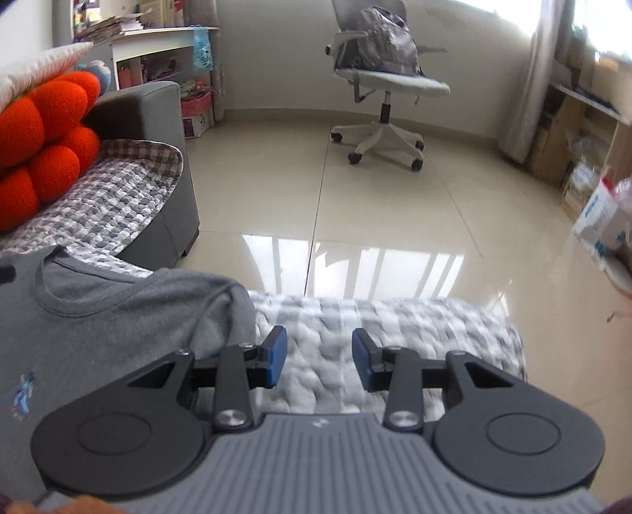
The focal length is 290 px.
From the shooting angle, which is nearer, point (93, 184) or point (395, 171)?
point (93, 184)

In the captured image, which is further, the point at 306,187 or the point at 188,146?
the point at 188,146

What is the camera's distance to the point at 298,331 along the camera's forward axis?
219 mm

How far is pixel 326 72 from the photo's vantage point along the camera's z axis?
166.1 cm

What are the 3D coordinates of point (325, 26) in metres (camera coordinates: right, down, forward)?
(0.050, -1.509, 1.434)

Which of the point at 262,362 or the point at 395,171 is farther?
the point at 395,171

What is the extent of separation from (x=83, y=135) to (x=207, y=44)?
1.309 meters

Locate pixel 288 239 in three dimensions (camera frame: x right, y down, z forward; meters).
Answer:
(-0.095, -0.076, 0.946)

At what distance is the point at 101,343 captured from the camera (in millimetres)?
192

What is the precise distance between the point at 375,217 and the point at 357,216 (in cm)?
6.7

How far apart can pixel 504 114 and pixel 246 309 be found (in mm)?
2331

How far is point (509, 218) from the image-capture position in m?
1.155

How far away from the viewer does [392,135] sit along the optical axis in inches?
56.65

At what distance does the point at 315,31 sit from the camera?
1.463 metres

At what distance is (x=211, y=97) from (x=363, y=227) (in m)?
1.488

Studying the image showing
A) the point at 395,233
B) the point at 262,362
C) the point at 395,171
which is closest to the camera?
the point at 262,362

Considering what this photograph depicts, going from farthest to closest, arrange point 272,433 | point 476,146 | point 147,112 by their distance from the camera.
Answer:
point 476,146
point 147,112
point 272,433

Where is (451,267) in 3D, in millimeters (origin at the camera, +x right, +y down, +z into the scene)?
(435, 17, 888)

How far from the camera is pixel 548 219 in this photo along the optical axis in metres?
1.208

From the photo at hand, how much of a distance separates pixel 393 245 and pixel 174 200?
2.256 feet

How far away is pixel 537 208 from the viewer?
4.159ft

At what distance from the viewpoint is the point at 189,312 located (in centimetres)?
22.3

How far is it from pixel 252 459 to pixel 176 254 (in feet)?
2.705
